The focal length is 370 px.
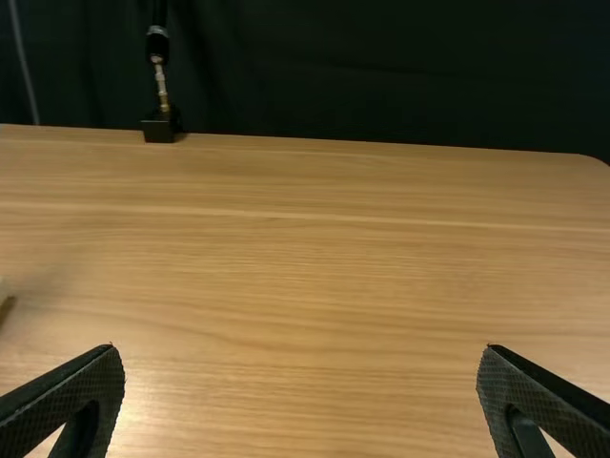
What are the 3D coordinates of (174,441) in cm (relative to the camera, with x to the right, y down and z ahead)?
(-7.3, 12.5, 21.7)

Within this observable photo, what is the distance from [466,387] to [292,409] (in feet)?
0.398

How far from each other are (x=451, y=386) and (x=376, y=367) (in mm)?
52

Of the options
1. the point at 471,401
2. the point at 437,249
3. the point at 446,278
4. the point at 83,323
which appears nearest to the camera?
the point at 471,401

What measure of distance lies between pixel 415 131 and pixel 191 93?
0.422m

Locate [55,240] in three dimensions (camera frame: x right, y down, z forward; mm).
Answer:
(-243, 10, 366)

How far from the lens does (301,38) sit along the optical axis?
0.621m

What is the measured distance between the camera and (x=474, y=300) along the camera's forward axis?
1.056 feet

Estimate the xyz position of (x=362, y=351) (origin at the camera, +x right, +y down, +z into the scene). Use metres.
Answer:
(0.047, 0.090, 0.274)

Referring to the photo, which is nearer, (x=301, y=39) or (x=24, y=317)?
(x=24, y=317)

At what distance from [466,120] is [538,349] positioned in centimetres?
49.5

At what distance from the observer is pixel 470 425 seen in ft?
0.759

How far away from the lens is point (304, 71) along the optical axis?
64.8 cm

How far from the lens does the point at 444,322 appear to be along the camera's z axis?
301 millimetres

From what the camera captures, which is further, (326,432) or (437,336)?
(437,336)

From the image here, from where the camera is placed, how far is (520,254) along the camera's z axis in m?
0.378

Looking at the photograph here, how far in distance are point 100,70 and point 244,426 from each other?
2.305 feet

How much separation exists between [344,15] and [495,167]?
0.340 meters

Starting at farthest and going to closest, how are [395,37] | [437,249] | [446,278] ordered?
[395,37] → [437,249] → [446,278]

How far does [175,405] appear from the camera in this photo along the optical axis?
0.769 feet

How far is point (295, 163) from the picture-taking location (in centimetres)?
52.9

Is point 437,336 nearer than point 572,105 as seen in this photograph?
Yes

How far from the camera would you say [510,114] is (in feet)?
2.135
